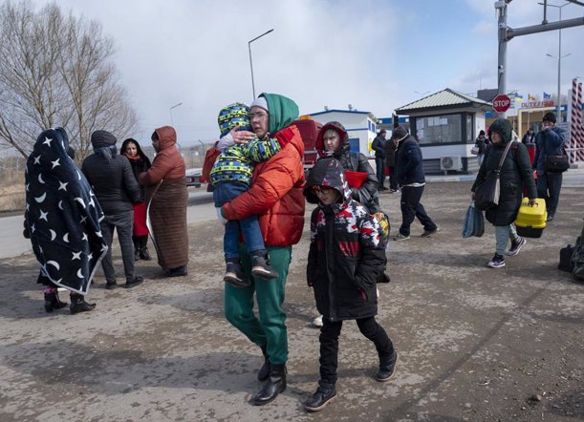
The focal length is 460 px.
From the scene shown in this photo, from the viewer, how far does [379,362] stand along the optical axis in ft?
10.3

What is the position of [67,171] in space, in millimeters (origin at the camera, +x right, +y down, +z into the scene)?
(-2281, -403, 4652)

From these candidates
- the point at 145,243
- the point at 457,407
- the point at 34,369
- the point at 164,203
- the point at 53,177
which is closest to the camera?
the point at 457,407

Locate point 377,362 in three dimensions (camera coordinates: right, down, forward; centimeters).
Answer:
(61, 109, 330)

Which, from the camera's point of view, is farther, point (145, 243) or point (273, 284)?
point (145, 243)

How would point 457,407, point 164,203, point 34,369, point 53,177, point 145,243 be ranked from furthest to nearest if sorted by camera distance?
point 145,243 → point 164,203 → point 53,177 → point 34,369 → point 457,407

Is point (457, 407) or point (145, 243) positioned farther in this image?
point (145, 243)

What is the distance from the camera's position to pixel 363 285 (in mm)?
2746

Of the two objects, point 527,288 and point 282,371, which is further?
point 527,288

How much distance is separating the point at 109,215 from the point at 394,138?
4276mm

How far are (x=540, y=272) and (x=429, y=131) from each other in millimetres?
12959

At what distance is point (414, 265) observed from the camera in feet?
19.1

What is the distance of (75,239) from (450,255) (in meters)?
4.65

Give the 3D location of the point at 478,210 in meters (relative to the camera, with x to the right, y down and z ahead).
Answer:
(2.33, -0.01, 5.74)

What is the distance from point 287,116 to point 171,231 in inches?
130

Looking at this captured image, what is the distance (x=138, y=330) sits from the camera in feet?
13.9

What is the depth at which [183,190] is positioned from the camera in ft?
19.4

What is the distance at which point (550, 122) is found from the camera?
330 inches

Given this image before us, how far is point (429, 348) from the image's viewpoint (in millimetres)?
3484

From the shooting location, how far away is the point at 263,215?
2.84 m

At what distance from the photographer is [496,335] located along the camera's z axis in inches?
144

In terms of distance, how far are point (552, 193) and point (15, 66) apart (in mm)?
21479

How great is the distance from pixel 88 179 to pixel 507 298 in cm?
475
